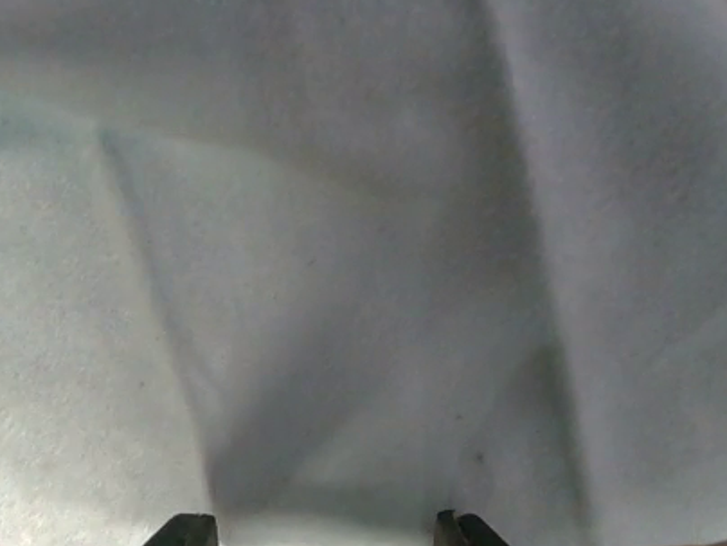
Operator: What's the distance from my viewpoint to the spot at pixel (666, 543)? No need to be exact.
Robot: ~10 centimetres.
Operator: If I'm looking through this camera, how far away is the spot at pixel (150, 514)? No need to be exact.
Robot: ~10 centimetres.
Operator: How far back from the lens is the spot at pixel (308, 462)? No need to be exact.
Robot: ~10 centimetres.
Operator: how far between the spot at pixel (155, 400) and the spot at pixel (150, 514)
No need to be exact.
Robot: ~2 centimetres.
